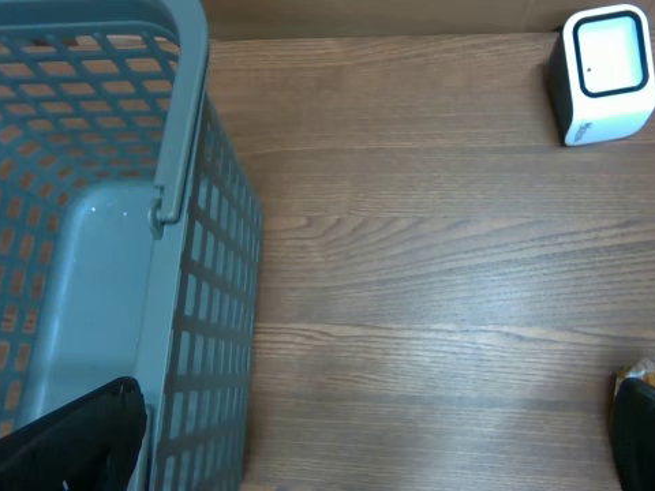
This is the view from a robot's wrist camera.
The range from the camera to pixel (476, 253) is 48.0 centimetres.
